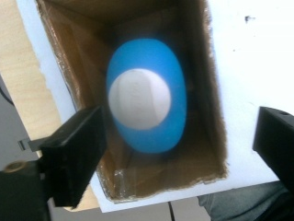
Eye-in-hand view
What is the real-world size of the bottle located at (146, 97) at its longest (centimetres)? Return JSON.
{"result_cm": 7.7}

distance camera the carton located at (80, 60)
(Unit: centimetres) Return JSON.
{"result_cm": 15.0}

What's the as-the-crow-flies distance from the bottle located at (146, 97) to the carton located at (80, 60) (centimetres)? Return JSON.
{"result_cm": 8.0}

